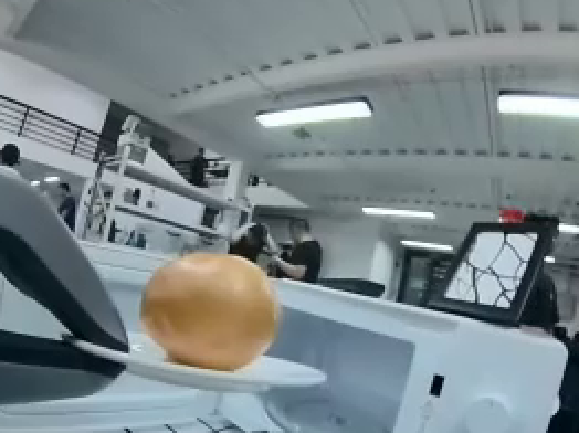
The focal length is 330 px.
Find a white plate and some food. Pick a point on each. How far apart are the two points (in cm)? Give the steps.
White plate: pixel (144, 358), depth ≈ 14.3 cm
Food: pixel (208, 308), depth ≈ 14.8 cm
Offset across the image ≈ 3.7 cm
Depth offset = 14.8 − 14.3 = 0.5 cm
Total distance = √(offset across the image² + depth offset²) = √(3.7² + 0.5²) = 3.7 cm
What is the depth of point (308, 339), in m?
0.673
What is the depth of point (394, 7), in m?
1.749
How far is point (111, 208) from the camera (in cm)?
310.3
